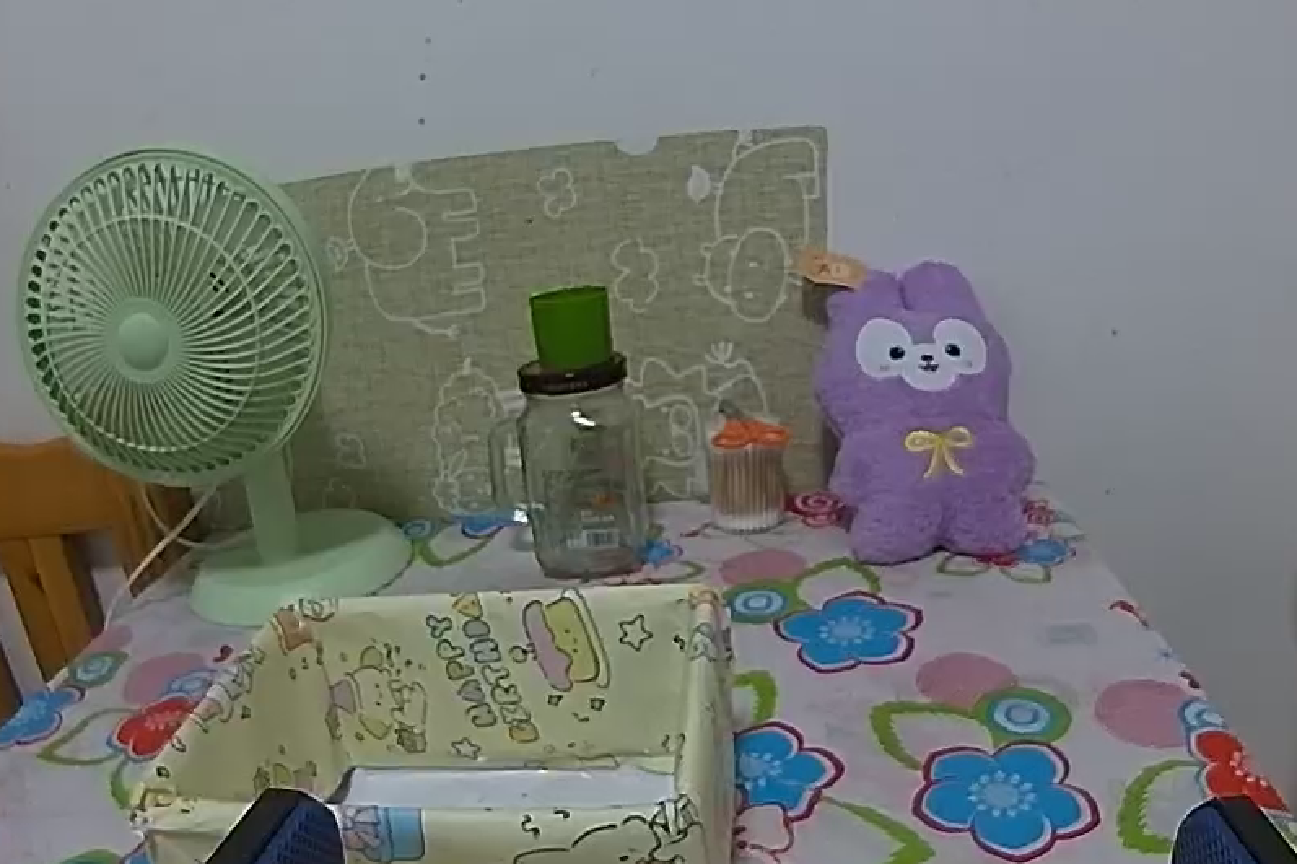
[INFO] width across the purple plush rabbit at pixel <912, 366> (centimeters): 11.7
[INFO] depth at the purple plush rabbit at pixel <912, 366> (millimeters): 656
